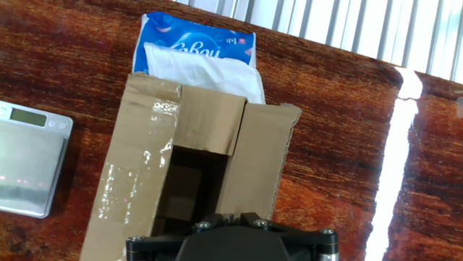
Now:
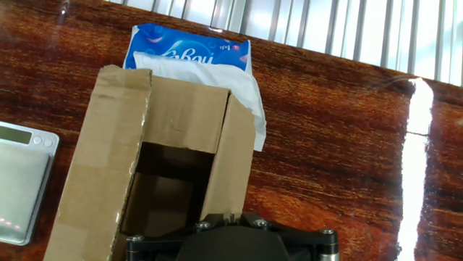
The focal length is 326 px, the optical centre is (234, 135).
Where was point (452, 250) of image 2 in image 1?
[422, 228]
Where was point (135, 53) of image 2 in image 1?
[146, 44]
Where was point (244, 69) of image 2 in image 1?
[248, 62]
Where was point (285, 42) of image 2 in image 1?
[288, 29]
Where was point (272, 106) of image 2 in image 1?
[272, 95]
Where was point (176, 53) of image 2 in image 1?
[184, 45]
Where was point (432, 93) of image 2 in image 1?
[421, 86]
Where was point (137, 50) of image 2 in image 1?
[148, 41]
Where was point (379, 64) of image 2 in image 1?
[375, 56]
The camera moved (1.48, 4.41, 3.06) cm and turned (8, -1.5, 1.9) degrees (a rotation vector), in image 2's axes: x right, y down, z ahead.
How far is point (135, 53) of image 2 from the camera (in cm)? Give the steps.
Match in image 1: (146, 44)
Lens distortion: small
Without the rotation = (146, 44) rotated by (-8, 1.5, -1.9) degrees = (155, 95)
Parallax in y = 95 - 53 = 42 px
Pixels from centre = 95 - 135 = -40 px
Depth = (focal length * move down - pixels from centre * move ahead) / parallax = (326 * 4.41 - (-40) * 3.06) / 42 = (1437.66 - (-122.4)) / 42 = 1560.06 / 42 = 37.1 cm
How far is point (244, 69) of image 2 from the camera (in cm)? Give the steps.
Match in image 1: (248, 62)
Lens distortion: small
Without the rotation = (248, 62) rotated by (-8, 1.5, -1.9) degrees = (255, 108)
Parallax in y = 108 - 69 = 39 px
Pixels from centre = 108 - 135 = -27 px
Depth = (focal length * move down - pixels from centre * move ahead) / parallax = (326 * 4.41 - (-27) * 3.06) / 39 = (1437.66 - (-82.62)) / 39 = 1520.28 / 39 = 39.0 cm
